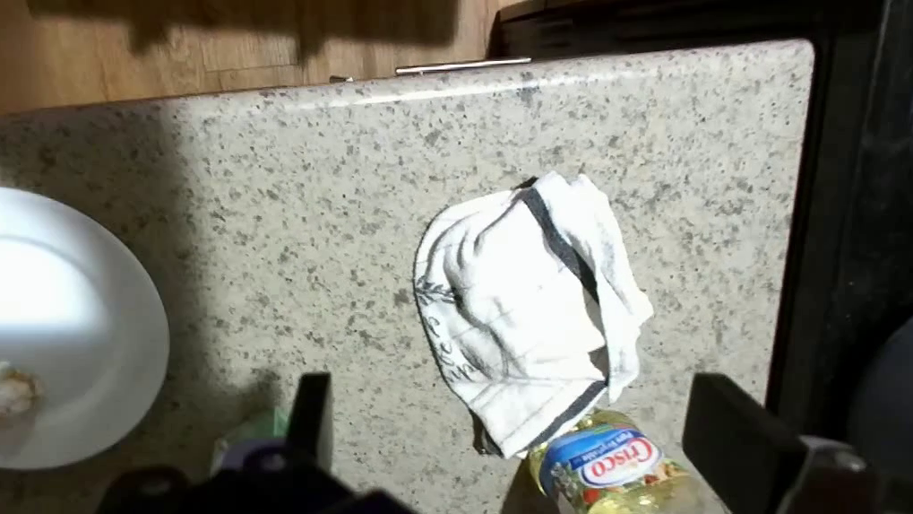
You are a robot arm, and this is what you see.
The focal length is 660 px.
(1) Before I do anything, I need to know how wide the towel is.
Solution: About 0.167 m.
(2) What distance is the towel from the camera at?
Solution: About 0.500 m.
